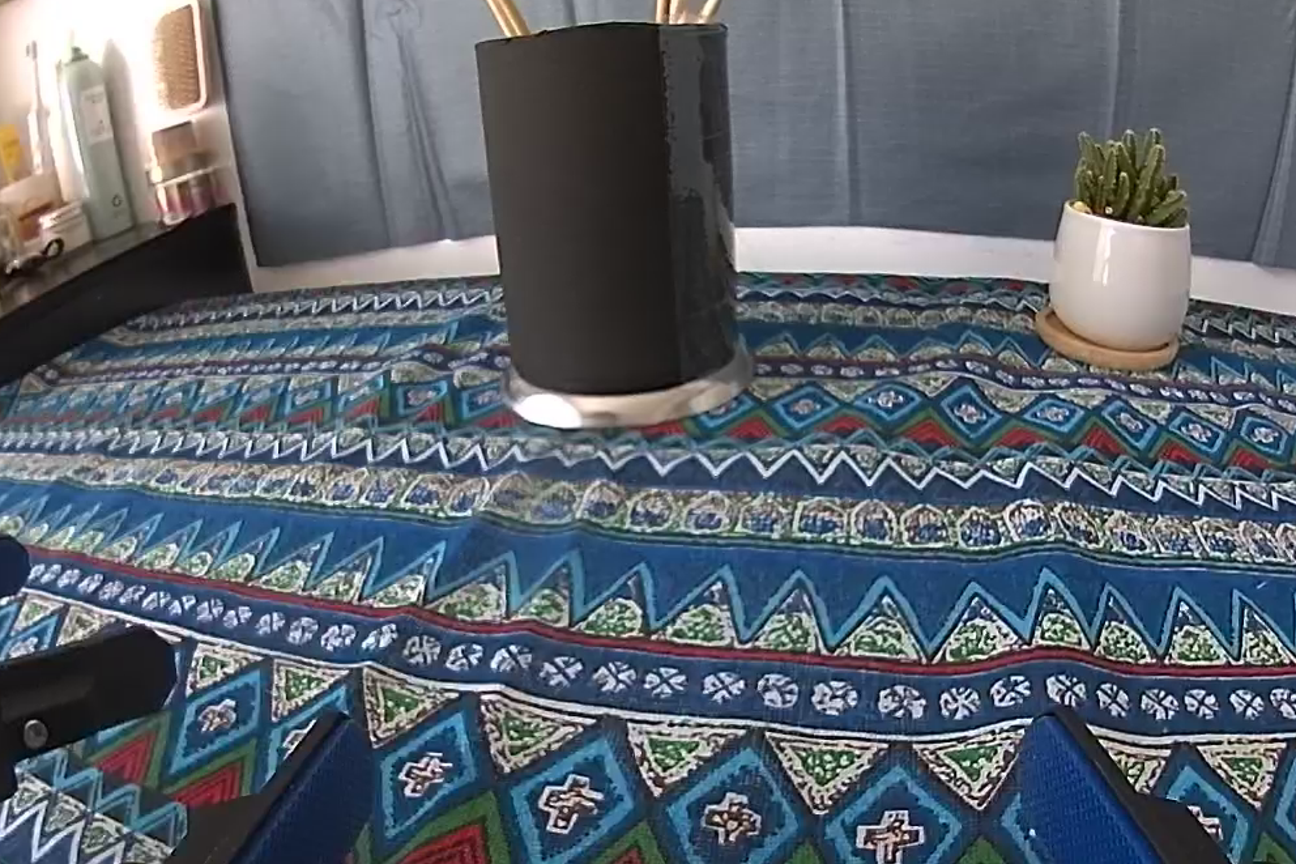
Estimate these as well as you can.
Q1. Pick the bigger one in real life: the white pot at pixel <1120, 280> or the black cylindrical holder at pixel <605, 120>.
A1. The black cylindrical holder.

Q2. Toward the black cylindrical holder at pixel <605, 120>: must the white pot at pixel <1120, 280> shift left or right in the frame?
A2. Left.

Q3. which way does the black cylindrical holder at pixel <605, 120> move in the image to get to the white pot at pixel <1120, 280>, up or down?
A3. Down.

